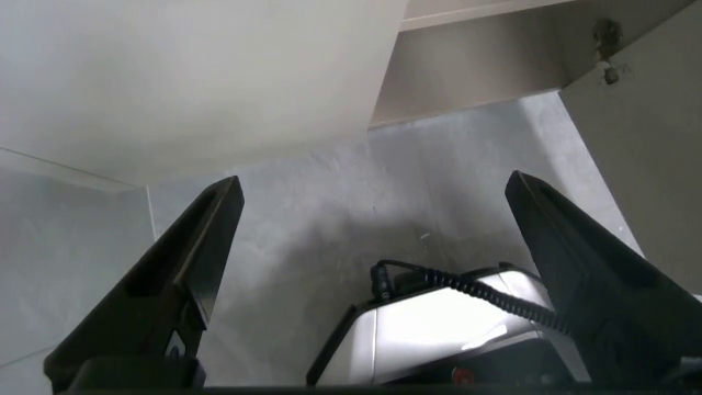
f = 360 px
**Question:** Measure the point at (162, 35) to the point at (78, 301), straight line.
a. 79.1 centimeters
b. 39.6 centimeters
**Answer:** b

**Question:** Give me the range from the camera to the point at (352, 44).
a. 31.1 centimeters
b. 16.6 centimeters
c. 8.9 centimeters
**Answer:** a

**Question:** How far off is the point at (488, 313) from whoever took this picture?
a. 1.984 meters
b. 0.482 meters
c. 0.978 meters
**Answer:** b

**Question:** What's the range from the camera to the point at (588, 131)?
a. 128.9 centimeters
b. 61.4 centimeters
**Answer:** b

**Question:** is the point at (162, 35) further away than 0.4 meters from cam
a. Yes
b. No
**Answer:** b

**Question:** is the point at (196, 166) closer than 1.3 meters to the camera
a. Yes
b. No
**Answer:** a

